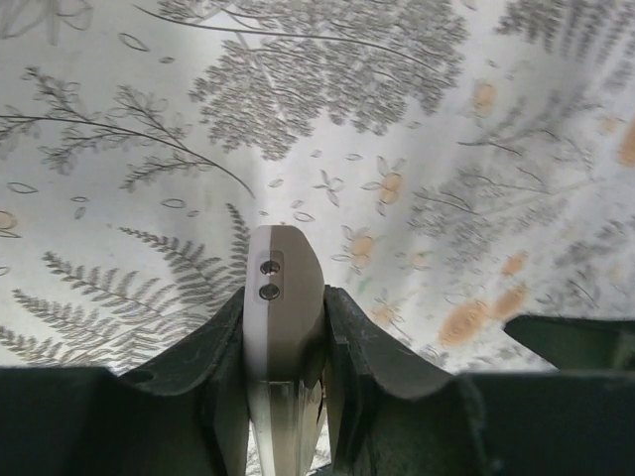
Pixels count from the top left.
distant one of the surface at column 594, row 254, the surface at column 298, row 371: the surface at column 594, row 254
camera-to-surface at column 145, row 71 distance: 5.5 inches
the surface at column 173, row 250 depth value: 7.0 inches
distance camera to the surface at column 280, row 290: 4.2 inches
